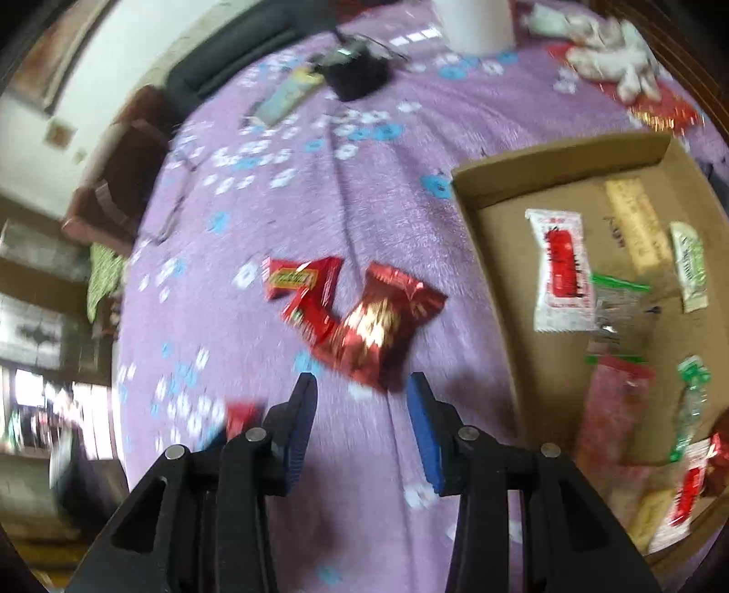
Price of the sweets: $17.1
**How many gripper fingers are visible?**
Two gripper fingers are visible.

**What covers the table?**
A purple cloth with flowers

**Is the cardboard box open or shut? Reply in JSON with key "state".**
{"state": "open"}

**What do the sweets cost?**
$17.1

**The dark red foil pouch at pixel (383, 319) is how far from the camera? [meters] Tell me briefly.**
Around 0.150 metres.

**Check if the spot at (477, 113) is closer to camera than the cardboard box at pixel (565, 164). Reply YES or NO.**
NO

